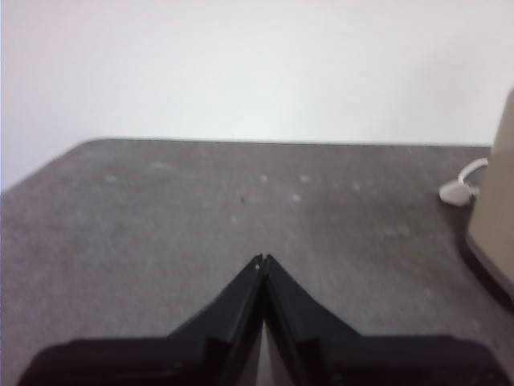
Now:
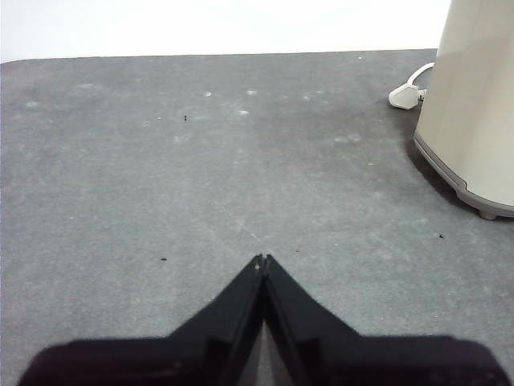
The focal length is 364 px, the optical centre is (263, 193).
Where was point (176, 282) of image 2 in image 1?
hidden
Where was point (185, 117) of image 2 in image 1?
[242, 199]
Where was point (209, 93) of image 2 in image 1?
[265, 178]
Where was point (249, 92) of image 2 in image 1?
[302, 178]
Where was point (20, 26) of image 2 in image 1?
[109, 111]
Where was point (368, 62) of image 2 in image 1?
[418, 156]
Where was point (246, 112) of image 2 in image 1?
[299, 198]
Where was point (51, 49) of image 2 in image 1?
[132, 131]
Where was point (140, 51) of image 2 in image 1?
[206, 137]
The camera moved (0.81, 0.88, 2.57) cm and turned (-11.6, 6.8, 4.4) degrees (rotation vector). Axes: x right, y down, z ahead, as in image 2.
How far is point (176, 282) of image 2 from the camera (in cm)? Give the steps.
In image 1: hidden, so can't triangulate
Depth ≈ 25.6 cm
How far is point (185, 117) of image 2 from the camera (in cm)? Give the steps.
In image 1: (242, 199)
Lens distortion: small
Corrected for the turn = (242, 199) rotated by (11.6, -6.8, -4.4) degrees = (195, 127)
Parallax in x = 195 - 185 = 10 px
Pixels from centre = 195 - 263 = -68 px
Depth = (focal length × move right - pixels from centre × move ahead) / parallax = (364 × 0.81 - (-68) × 2.57) / 10 = (294.84 - (-174.76)) / 10 = 469.6 / 10 = 47.0 cm
